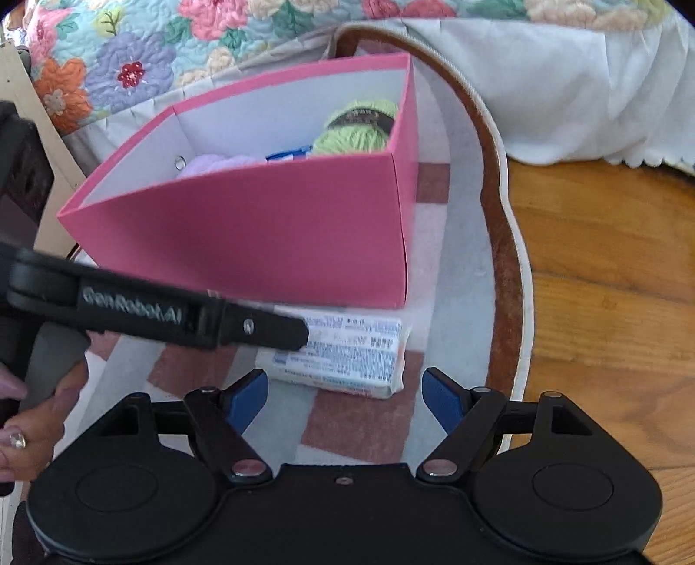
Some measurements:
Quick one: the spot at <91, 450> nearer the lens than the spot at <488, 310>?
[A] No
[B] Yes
[B] Yes
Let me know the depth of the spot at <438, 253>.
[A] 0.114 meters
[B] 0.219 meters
[B] 0.219 meters
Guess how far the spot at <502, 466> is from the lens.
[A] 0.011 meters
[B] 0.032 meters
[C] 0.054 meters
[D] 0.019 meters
[C] 0.054 meters
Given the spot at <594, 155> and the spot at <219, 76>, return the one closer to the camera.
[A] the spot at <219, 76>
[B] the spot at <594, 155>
[B] the spot at <594, 155>
